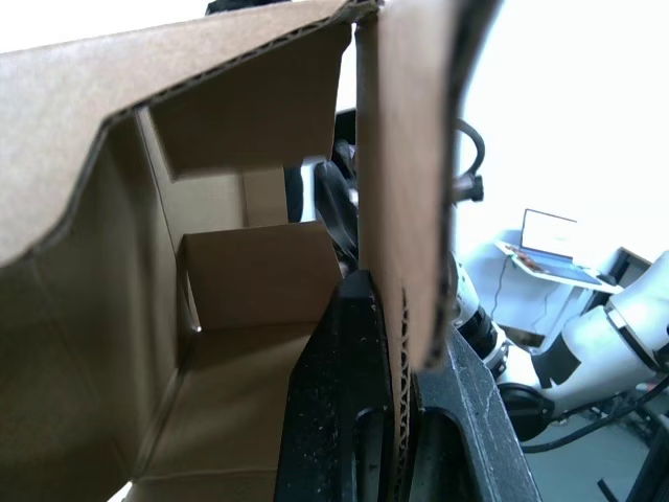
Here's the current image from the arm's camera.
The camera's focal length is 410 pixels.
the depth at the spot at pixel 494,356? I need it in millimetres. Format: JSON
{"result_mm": 376}
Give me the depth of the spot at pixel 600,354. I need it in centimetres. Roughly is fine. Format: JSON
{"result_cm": 33}
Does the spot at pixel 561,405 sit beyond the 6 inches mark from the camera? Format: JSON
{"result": true}
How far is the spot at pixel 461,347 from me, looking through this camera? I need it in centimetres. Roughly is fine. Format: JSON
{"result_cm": 7}
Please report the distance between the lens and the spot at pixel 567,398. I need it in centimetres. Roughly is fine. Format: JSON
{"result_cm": 36}
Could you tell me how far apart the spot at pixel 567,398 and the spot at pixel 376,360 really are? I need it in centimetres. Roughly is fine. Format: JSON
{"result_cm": 37}
